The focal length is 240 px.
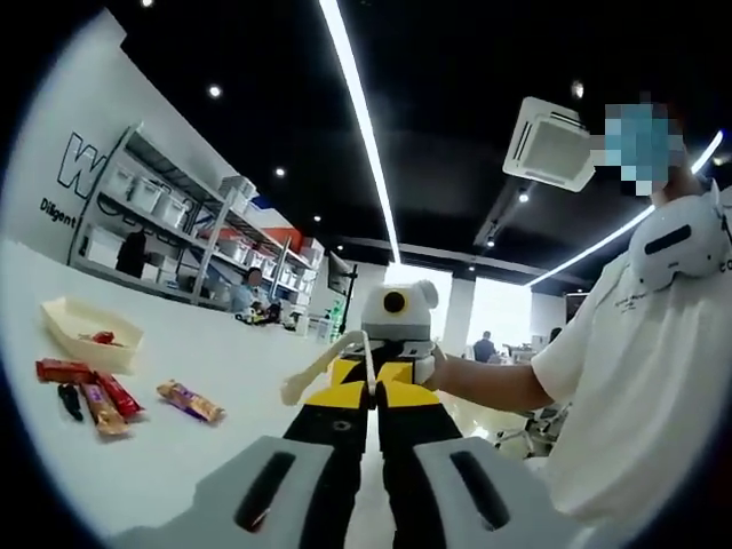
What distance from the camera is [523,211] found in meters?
2.98

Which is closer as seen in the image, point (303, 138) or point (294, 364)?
point (294, 364)

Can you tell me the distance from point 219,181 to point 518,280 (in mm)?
6381

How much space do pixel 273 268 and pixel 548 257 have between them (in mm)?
5194

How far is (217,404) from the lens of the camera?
0.24m

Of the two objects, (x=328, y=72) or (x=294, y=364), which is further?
(x=328, y=72)

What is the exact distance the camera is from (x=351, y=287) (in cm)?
242.9

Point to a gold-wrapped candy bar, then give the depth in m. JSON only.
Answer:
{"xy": [191, 400], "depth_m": 0.190}

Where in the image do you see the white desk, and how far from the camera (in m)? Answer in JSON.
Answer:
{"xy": [230, 435], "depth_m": 0.181}

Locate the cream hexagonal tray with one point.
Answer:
(89, 324)

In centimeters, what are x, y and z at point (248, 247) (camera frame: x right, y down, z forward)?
(-157.9, -34.9, 284.7)

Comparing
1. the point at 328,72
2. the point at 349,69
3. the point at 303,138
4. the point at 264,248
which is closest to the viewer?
the point at 349,69

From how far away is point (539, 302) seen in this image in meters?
4.95

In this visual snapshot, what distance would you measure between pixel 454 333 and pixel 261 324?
4.79 meters

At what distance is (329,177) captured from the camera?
10.979 ft

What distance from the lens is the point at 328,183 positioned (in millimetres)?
3510

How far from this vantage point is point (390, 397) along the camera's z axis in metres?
0.09

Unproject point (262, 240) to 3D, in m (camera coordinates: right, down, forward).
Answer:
(-1.630, -0.510, 3.376)

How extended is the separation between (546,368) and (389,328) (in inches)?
11.03

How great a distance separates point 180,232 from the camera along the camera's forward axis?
1745 mm
